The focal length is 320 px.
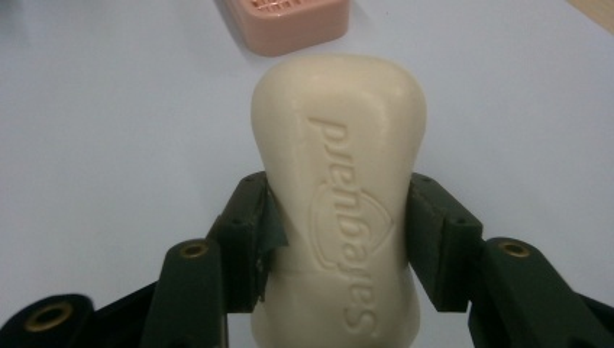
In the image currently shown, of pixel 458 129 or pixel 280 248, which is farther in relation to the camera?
pixel 458 129

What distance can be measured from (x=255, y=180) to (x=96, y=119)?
17.7 cm

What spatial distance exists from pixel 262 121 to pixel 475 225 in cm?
6.0

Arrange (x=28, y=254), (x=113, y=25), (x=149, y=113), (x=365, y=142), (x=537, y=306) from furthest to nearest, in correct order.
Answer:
(x=113, y=25) > (x=149, y=113) > (x=28, y=254) > (x=365, y=142) > (x=537, y=306)

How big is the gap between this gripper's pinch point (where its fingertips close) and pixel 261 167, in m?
0.095

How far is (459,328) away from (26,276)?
0.232 meters

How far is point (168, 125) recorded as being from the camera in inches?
8.35

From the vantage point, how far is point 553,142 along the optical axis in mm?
215

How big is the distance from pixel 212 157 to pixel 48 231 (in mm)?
100

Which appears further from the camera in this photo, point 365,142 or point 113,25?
point 113,25

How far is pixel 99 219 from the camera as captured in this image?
0.183 metres

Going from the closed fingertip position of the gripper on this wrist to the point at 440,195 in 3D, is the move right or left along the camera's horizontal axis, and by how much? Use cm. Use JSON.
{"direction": "right", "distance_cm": 2.8}

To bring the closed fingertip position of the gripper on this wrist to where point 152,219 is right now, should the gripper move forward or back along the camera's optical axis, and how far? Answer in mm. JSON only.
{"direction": "forward", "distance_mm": 71}

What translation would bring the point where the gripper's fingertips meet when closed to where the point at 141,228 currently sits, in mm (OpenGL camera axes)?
(-104, -25, -69)

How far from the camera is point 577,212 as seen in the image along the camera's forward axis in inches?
7.57

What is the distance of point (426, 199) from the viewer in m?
0.083

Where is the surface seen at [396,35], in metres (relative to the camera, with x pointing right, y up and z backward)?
(0.074, 0.113, -0.258)

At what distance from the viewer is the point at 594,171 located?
8.09 inches

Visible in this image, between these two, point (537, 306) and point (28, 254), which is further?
point (28, 254)

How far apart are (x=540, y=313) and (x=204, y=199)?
0.561ft

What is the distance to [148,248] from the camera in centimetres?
17.6

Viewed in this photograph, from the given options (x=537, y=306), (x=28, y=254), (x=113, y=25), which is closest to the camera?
(x=537, y=306)

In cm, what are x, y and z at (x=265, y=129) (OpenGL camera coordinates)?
(-1.1, 1.2, -8.8)

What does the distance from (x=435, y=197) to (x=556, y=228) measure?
158mm

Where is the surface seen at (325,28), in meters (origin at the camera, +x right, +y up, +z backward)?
(0.014, 0.110, -0.237)

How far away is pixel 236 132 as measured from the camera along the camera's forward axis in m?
0.210

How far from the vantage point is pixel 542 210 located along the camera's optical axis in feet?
0.630
